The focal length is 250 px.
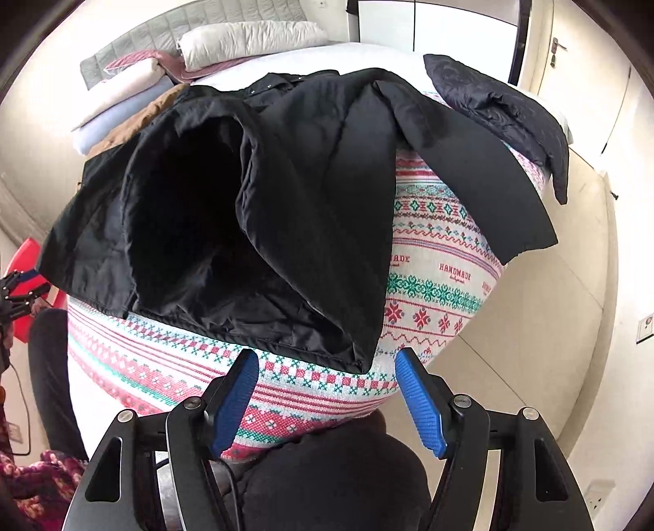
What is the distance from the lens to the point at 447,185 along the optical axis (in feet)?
0.83

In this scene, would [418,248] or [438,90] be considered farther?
[438,90]

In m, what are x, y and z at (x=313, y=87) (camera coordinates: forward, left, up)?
(0.264, 0.023, 0.268)

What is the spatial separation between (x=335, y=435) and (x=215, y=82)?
1318 mm

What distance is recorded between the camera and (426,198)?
249 mm

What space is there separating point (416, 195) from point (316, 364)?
0.20 meters

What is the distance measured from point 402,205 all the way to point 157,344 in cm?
27.3

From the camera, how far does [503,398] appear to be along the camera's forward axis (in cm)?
55.3

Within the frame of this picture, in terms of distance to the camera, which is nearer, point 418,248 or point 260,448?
point 260,448

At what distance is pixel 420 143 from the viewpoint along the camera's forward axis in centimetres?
26.5

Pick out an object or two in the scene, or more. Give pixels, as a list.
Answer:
- jacket (319, 184)

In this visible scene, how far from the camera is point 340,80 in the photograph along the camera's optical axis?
0.27 meters

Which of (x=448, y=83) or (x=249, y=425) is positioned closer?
(x=249, y=425)

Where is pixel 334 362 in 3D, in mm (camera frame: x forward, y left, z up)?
(175, -3, -55)

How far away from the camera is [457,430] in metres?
0.06

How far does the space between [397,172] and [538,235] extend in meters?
0.20

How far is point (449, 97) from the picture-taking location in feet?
1.23

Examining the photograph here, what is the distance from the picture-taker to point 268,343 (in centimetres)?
18.0
